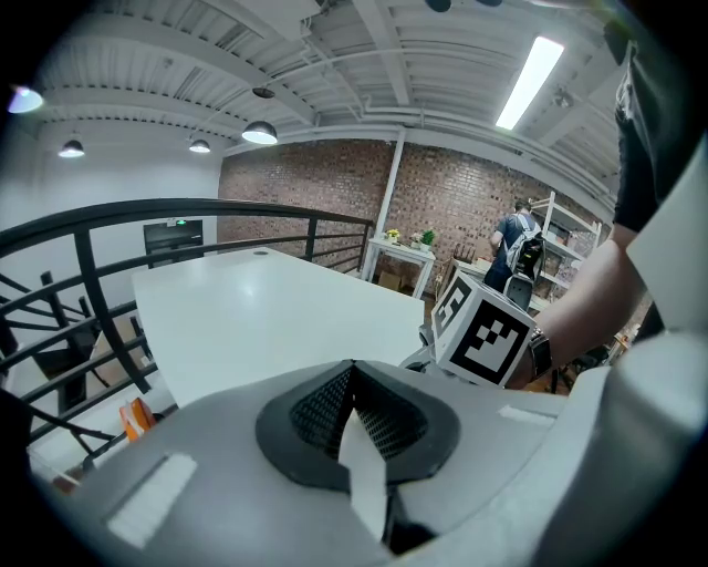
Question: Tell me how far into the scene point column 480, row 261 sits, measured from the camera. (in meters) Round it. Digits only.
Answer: 1.87

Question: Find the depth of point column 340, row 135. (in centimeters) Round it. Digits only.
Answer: 247

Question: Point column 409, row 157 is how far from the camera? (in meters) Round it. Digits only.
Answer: 2.22

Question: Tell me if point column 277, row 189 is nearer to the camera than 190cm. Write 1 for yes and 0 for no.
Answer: 0

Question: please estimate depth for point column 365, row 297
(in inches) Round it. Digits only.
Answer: 21

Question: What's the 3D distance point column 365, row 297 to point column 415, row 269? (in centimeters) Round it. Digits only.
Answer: 234

